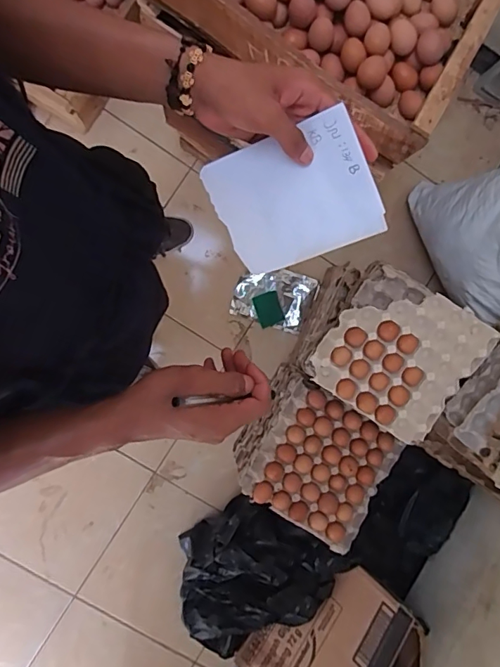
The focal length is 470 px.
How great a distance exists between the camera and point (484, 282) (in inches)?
48.00

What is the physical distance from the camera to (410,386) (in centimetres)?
98.4

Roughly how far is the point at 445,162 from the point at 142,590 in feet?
5.178

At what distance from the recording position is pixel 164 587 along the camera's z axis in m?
1.416

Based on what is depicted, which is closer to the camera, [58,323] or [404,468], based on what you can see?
[58,323]

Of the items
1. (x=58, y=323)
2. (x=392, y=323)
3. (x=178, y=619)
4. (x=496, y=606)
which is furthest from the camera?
(x=178, y=619)

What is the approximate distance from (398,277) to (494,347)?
9.60 inches

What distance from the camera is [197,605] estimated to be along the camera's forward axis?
1.359 meters

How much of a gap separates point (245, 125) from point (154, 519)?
131.1 centimetres

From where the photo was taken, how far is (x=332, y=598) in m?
1.264

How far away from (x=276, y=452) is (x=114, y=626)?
784 mm

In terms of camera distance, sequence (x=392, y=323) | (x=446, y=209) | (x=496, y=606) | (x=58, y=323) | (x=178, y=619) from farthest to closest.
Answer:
(x=178, y=619) > (x=446, y=209) > (x=496, y=606) > (x=392, y=323) > (x=58, y=323)

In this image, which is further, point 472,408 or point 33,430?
point 472,408

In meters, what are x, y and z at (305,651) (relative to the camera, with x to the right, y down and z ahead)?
(0.146, 0.810, 1.256)

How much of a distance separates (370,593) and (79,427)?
110.8cm

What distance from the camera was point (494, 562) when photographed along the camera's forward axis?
3.812 feet

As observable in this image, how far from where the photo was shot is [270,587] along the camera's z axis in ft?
4.079

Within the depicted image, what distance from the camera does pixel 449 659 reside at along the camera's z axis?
3.812ft

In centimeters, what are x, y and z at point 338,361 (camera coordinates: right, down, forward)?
(18.9, 5.6, 99.0)

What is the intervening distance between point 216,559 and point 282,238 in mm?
1098

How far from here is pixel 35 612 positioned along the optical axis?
1435 mm

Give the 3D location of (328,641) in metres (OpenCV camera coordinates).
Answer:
(0.202, 0.777, 1.240)

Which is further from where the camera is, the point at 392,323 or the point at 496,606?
the point at 496,606
